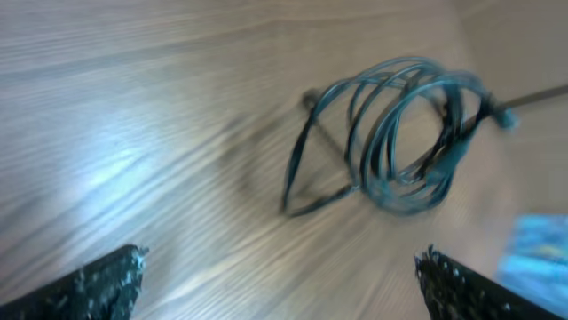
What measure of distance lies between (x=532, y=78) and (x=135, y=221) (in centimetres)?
92.1

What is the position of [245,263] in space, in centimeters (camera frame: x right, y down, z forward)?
(-4.1, 10.7, 30.0)

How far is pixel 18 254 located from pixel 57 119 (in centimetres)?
10.1

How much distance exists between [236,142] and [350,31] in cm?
29.6

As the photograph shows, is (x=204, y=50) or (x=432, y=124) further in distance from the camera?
(x=432, y=124)

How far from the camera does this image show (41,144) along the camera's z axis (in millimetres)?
217

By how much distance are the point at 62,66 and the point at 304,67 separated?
27.1cm

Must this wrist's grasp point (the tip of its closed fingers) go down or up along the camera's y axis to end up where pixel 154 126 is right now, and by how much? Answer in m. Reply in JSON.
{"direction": "up", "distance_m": 0.065}

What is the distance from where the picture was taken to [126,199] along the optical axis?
0.244 m

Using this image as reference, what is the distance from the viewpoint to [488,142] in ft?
2.518

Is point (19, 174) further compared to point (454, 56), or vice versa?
point (454, 56)

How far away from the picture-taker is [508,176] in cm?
81.9

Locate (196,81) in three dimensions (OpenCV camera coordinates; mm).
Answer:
(-92, -82, 299)

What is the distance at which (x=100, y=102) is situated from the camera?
0.245m

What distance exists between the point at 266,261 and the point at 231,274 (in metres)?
0.043

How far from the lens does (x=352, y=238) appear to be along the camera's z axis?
39.9 cm

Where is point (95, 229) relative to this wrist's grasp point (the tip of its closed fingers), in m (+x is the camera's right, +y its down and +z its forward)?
(-0.150, 0.022, 0.133)

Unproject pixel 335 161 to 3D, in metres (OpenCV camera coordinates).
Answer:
(0.070, 0.001, 0.403)

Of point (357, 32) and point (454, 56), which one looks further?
point (454, 56)

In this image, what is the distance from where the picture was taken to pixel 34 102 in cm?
21.8

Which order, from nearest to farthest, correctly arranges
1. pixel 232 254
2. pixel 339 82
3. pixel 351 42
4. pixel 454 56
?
pixel 232 254 < pixel 339 82 < pixel 351 42 < pixel 454 56

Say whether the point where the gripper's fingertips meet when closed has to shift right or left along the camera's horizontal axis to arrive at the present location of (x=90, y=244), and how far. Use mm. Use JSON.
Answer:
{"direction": "left", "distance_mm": 152}

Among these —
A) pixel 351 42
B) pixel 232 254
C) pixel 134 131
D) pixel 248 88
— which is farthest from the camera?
pixel 351 42

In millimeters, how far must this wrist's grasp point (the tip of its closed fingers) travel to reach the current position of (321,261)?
285

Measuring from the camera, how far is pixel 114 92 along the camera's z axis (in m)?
0.252

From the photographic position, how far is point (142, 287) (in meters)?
0.241

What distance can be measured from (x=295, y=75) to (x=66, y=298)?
1.176 ft
